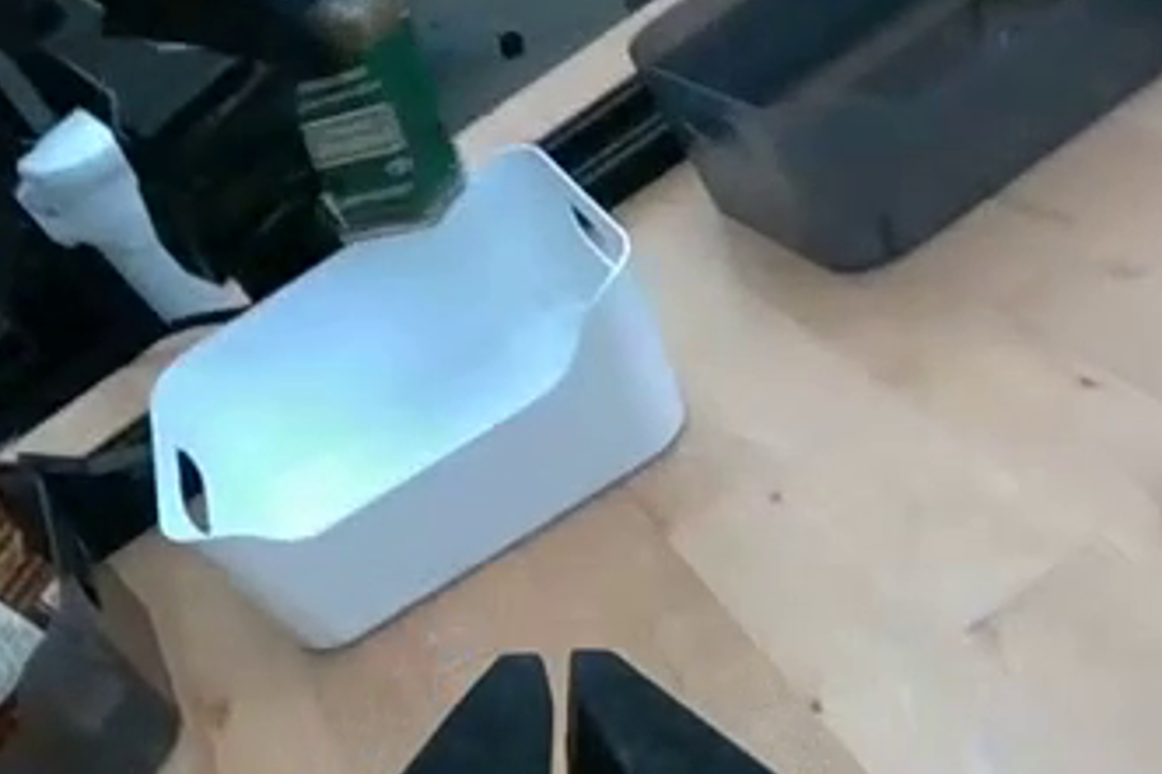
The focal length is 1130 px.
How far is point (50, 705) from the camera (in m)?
0.42
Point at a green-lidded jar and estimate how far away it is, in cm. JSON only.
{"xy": [379, 141], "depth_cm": 40.9}
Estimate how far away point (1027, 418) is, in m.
0.36
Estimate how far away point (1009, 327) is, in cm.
38.6
